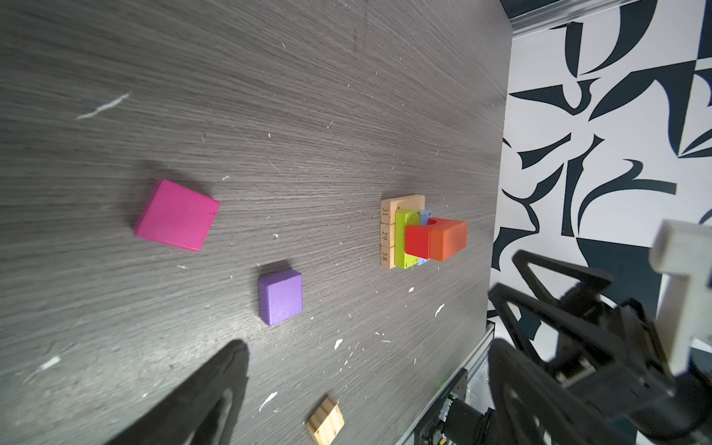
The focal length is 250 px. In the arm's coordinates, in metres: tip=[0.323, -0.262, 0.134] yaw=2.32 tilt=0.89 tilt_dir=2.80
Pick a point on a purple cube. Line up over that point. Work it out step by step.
Purple cube: pixel (280, 286)
Where the gripper would land: (236, 279)
Offset right in the picture ≈ 0.024 m
Offset up in the picture ≈ -0.008 m
Picture right, in the arm's axes = (cos(yaw), sin(yaw)) = (cos(2.32), sin(2.32)) = (-0.681, 0.732)
Picture up, in the arm's axes = (-sin(yaw), cos(yaw)) = (-0.732, -0.681)
Move = offset right × picture right + offset up × picture up = 0.024 × (-0.681, 0.732) + (-0.008) × (-0.732, -0.681) = (-0.010, 0.023) m
Target = tip + move = (0.323, -0.262) + (-0.010, 0.023) = (0.313, -0.239) m
Length of the move = √((-0.010)² + 0.023²) = 0.025 m
Lined up before moving (within 0.02 m)? 0.025 ≥ 0.02, so no
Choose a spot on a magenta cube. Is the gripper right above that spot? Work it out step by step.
Magenta cube: pixel (176, 218)
Where the gripper would land: (236, 279)
Offset right in the picture ≈ -0.035 m
Offset up in the picture ≈ 0.045 m
Picture right, in the arm's axes = (cos(yaw), sin(yaw)) = (cos(2.32), sin(2.32)) = (-0.681, 0.732)
Picture up, in the arm's axes = (-sin(yaw), cos(yaw)) = (-0.732, -0.681)
Move = offset right × picture right + offset up × picture up = -0.035 × (-0.681, 0.732) + 0.045 × (-0.732, -0.681) = (-0.009, -0.056) m
Target = tip + move = (0.323, -0.262) + (-0.009, -0.056) = (0.314, -0.318) m
Length of the move = √((-0.009)² + (-0.056)²) = 0.057 m
Lined up (within 0.02 m)? 0.057 ≥ 0.02, so no
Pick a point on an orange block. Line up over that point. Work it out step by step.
Orange block: pixel (448, 232)
Where the gripper would land: (236, 279)
Offset right in the picture ≈ 0.172 m
Offset up in the picture ≈ 0.018 m
Picture right, in the arm's axes = (cos(yaw), sin(yaw)) = (cos(2.32), sin(2.32)) = (-0.681, 0.732)
Picture up, in the arm's axes = (-sin(yaw), cos(yaw)) = (-0.732, -0.681)
Move = offset right × picture right + offset up × picture up = 0.172 × (-0.681, 0.732) + 0.018 × (-0.732, -0.681) = (-0.130, 0.114) m
Target = tip + move = (0.323, -0.262) + (-0.130, 0.114) = (0.193, -0.148) m
Length of the move = √((-0.130)² + 0.114²) = 0.173 m
Lined up before moving (within 0.02 m)? 0.173 ≥ 0.02, so no
